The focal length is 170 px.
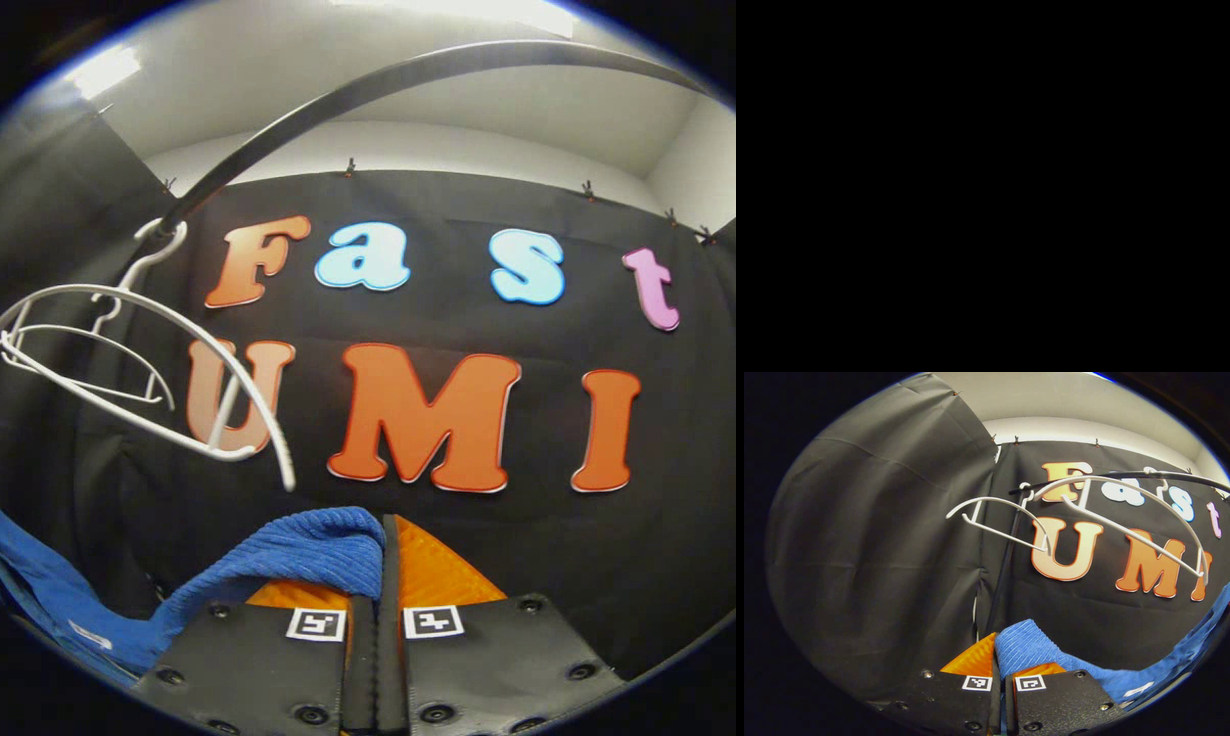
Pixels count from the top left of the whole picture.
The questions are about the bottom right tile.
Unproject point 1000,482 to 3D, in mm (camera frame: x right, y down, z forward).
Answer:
(65, -468, 846)

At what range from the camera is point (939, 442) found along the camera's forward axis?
0.508 metres

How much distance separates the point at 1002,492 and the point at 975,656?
86.7 centimetres

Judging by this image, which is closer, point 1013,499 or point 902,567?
point 902,567

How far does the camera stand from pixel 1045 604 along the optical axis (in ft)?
2.097

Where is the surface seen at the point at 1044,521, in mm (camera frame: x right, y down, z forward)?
(251, -166, 670)

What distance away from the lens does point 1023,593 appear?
0.706m

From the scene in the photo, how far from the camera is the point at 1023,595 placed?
0.704m

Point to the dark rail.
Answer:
(1136, 476)

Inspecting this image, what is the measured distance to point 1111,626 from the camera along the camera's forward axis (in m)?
0.458

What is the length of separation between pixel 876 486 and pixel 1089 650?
1.056 meters

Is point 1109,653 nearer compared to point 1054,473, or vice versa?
point 1109,653

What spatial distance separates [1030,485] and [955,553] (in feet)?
1.501

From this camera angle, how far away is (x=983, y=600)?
821 millimetres

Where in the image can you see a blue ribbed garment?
(1035, 650)

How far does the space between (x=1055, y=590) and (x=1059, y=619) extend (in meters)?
0.151

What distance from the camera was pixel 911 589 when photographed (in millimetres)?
532

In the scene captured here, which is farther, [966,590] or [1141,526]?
[966,590]

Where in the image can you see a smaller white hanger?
[1000,518]

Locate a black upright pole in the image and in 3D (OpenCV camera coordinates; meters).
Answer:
(1005, 569), at (0.048, 0.046, 0.419)

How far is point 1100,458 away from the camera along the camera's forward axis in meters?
0.572
